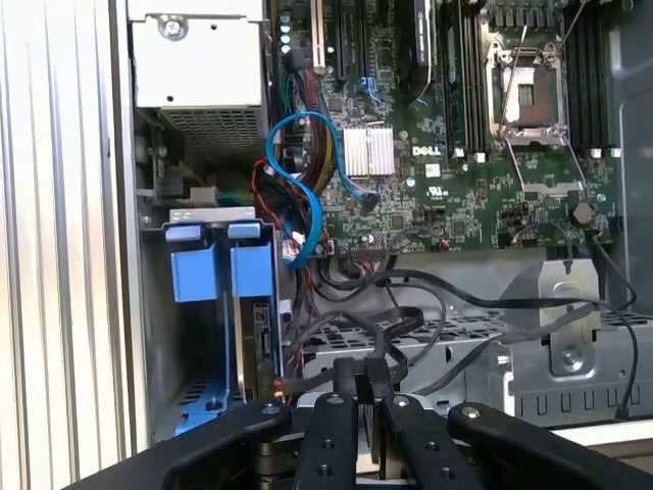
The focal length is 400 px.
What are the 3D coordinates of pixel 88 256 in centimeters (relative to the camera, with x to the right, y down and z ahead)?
(-21.0, 0.6, 35.2)

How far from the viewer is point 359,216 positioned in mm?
357

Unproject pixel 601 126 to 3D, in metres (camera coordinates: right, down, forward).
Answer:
(0.259, -0.117, 0.377)

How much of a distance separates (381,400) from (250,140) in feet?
0.657

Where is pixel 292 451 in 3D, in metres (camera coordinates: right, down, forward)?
(-0.009, 0.053, 0.105)

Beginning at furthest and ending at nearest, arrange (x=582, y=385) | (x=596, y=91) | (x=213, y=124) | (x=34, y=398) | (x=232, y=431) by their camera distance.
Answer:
(x=596, y=91) > (x=34, y=398) > (x=582, y=385) > (x=213, y=124) > (x=232, y=431)

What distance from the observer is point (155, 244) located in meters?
0.226

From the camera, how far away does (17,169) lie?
1.124 ft

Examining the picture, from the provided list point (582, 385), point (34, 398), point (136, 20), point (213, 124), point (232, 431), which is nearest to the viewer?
point (232, 431)

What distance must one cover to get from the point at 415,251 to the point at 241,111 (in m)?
0.209

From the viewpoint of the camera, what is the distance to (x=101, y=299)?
35.3 cm

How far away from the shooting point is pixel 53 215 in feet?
1.138

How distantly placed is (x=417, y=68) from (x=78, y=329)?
13.97 inches

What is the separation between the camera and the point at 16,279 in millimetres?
343

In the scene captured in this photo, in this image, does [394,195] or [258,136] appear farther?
[394,195]

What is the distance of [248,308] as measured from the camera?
21.9 cm

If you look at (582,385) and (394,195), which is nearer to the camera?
(582,385)

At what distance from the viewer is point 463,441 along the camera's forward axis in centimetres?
10.2

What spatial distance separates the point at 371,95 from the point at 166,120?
187 mm

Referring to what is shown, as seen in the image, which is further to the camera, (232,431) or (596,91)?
(596,91)

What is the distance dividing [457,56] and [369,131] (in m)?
0.096

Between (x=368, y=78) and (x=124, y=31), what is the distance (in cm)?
20.4

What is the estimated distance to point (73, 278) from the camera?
350 mm
